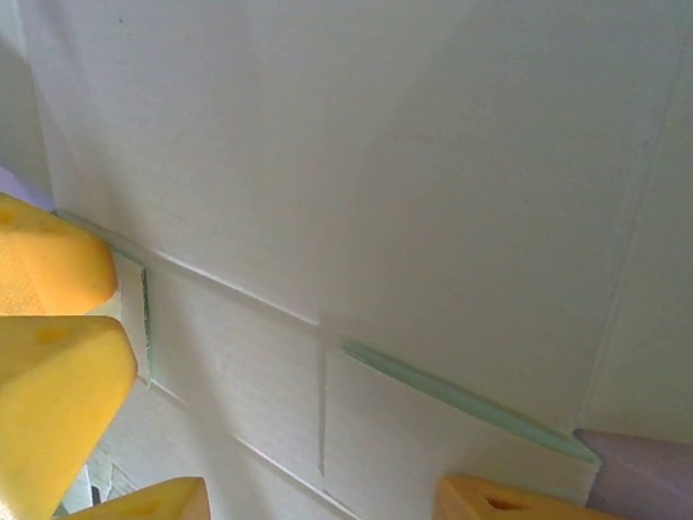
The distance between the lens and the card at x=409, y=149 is 7.9 centimetres.
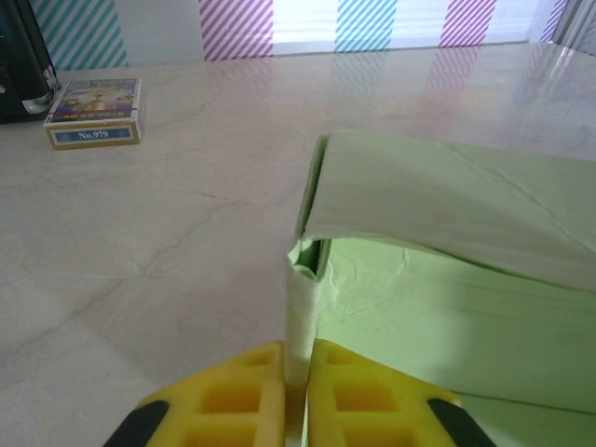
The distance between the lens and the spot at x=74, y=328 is 15.1 centimetres.
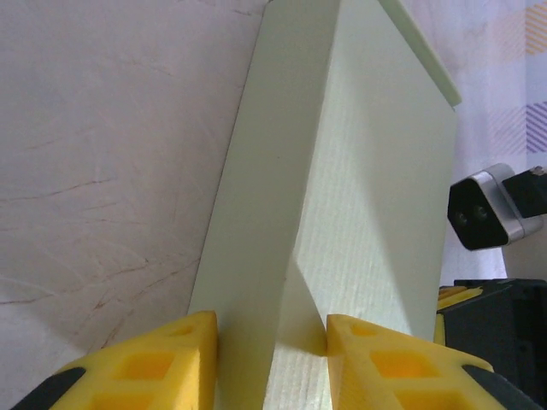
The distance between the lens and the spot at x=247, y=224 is 9.5 centimetres.
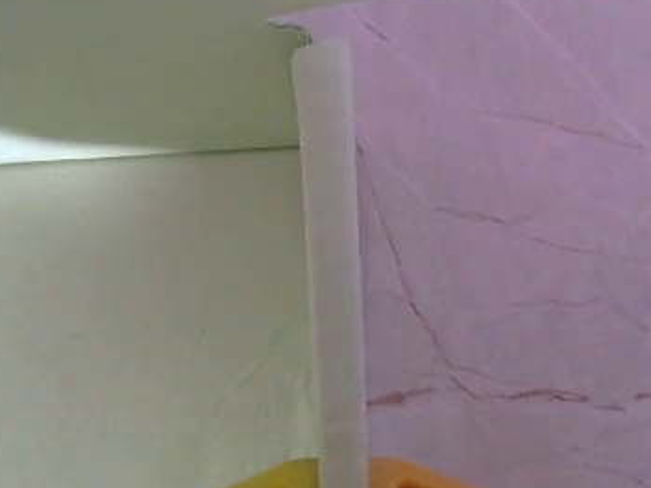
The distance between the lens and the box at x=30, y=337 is 12.8 centimetres.
